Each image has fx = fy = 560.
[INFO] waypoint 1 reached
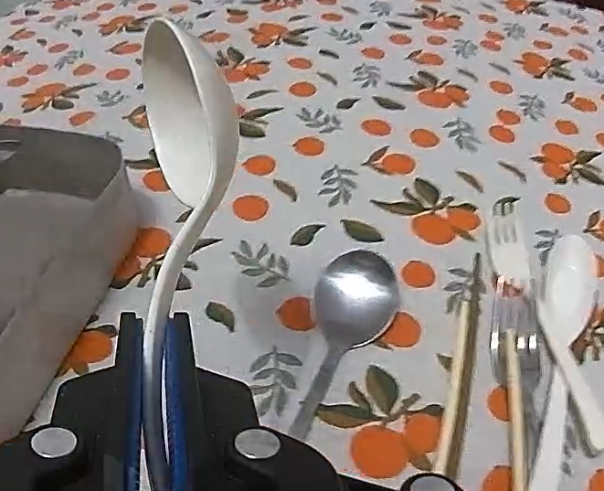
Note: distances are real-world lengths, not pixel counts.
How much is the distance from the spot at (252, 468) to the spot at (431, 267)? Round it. 0.24 m.
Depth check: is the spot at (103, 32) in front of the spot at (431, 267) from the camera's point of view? No.
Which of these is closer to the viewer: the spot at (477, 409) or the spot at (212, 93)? The spot at (212, 93).
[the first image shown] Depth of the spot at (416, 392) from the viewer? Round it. 0.25 m.
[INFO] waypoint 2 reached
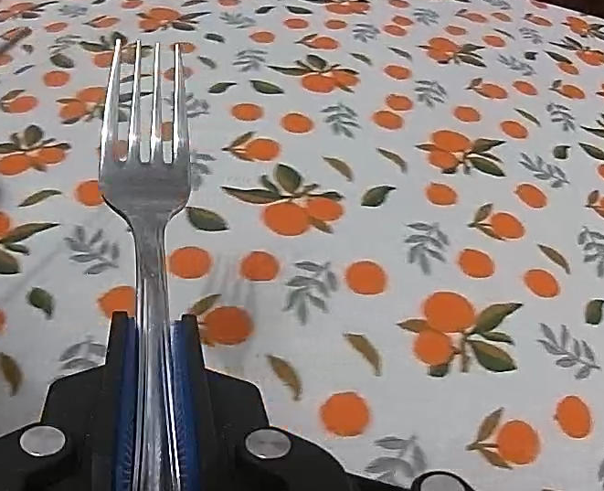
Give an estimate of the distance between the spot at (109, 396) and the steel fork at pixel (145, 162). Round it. 0.09 m.
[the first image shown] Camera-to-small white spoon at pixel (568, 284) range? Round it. 0.28 m.
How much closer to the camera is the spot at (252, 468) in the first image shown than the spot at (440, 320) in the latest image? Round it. 0.18 m.
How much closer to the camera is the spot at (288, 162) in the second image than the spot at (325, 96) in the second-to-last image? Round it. 0.09 m.
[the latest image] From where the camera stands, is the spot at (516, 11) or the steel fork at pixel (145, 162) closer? The steel fork at pixel (145, 162).
